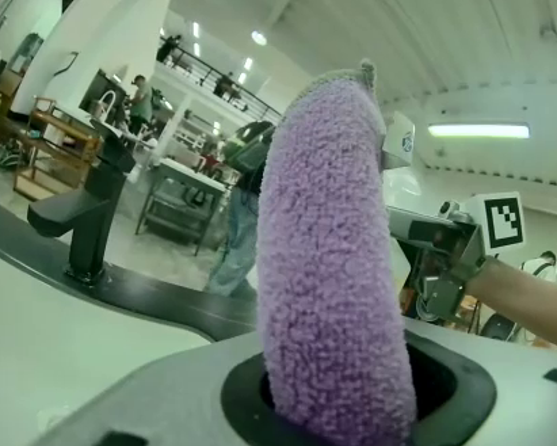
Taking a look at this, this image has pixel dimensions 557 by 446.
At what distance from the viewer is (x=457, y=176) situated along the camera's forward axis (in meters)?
3.047

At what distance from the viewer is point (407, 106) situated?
2.207 m

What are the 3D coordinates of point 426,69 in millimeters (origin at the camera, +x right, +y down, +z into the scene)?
(1542, -1798, 1568)

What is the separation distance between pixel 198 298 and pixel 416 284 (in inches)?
14.83

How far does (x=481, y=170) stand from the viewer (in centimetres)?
246.8

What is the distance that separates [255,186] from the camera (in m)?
1.377

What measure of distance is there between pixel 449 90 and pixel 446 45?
648 mm

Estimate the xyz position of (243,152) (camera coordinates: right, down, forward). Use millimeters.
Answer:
(-238, -444, 1318)

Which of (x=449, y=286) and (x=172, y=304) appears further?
(x=172, y=304)

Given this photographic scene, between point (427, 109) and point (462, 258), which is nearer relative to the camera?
point (462, 258)

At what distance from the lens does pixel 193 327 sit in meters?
0.317

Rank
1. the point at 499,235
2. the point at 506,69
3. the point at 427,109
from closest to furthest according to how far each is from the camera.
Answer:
the point at 499,235
the point at 506,69
the point at 427,109

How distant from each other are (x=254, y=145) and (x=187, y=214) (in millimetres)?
1520

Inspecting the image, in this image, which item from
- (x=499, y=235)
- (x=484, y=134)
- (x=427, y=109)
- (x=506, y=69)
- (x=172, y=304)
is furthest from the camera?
(x=427, y=109)

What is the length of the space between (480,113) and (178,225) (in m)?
3.917

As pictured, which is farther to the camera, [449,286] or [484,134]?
[484,134]

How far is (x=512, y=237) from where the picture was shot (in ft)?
0.417

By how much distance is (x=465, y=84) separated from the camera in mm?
1343

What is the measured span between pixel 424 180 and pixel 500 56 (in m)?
3.320

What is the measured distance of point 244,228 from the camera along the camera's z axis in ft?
4.641

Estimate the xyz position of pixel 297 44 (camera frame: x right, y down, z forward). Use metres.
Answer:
(0.085, -2.420, 2.281)

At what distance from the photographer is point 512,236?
5.00 inches

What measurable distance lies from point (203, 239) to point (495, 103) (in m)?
3.830
